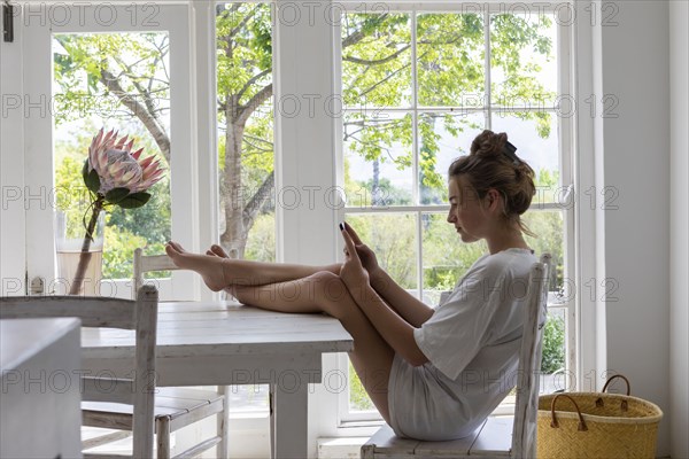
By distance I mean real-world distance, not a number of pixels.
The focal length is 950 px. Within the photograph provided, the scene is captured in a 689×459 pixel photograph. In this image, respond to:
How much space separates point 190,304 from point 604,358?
1.79 meters

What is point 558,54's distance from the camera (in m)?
4.05

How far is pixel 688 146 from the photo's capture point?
3727mm

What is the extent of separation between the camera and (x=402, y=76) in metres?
4.00

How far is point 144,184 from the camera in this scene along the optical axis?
113 inches

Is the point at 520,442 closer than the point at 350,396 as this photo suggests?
Yes

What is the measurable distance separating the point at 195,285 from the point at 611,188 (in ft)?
5.79

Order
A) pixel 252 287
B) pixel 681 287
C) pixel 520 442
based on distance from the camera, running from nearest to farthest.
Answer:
pixel 520 442 < pixel 252 287 < pixel 681 287

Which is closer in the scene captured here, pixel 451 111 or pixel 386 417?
pixel 386 417

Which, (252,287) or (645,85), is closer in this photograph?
(252,287)

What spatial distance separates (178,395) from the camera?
3.19m

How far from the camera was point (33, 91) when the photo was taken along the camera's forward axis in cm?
389

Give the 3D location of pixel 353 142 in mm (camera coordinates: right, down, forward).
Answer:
(36, -366, 3994)

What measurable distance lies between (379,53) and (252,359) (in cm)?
206

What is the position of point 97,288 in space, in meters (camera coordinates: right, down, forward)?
(-0.78, 0.19, 2.96)

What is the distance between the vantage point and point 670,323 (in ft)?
12.8

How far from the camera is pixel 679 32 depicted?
3803 mm

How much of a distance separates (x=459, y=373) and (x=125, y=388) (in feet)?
3.05

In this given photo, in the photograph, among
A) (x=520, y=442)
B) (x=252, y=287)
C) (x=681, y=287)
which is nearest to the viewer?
(x=520, y=442)

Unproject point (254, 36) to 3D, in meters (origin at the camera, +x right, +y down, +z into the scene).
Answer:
(-0.38, -0.81, 3.97)

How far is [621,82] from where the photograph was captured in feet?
12.8

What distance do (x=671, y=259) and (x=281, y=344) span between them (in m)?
2.25

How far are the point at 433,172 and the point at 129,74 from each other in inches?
52.8
